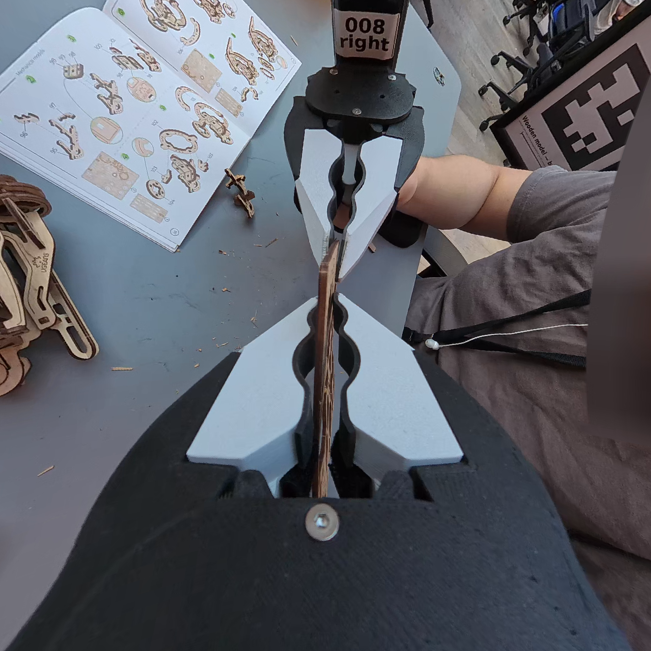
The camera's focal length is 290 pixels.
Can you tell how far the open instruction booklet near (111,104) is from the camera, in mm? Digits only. 226
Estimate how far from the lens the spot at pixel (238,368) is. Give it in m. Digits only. 0.090
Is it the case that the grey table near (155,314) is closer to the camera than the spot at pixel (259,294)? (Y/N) Y.
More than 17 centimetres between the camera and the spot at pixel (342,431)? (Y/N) N.
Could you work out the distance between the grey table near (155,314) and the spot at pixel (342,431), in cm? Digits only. 21.6
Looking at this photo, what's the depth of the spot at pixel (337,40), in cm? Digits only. 18.5
